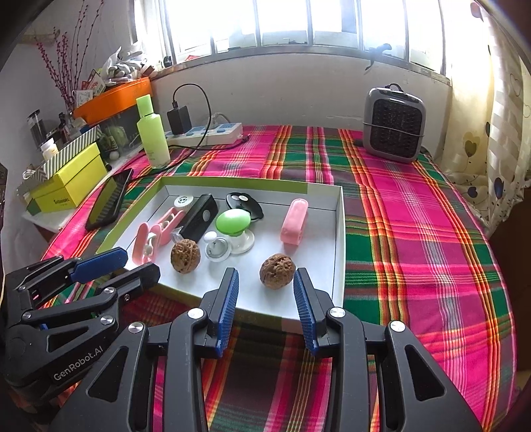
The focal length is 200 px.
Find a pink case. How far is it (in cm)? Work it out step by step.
Location: (294, 224)
Endpoints: (284, 218), (305, 224)
Size in the image = sqrt((305 - 284)**2 + (224 - 218)**2) = 22 px
Real size ~ 2.0 cm
Distance = focal length * real size / size in the image = 200 * 2.0 / 22 = 18.2 cm
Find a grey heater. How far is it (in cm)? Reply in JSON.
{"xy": [395, 116], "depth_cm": 25.9}
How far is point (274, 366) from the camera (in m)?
0.122
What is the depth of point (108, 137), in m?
0.450
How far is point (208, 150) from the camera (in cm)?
37.7
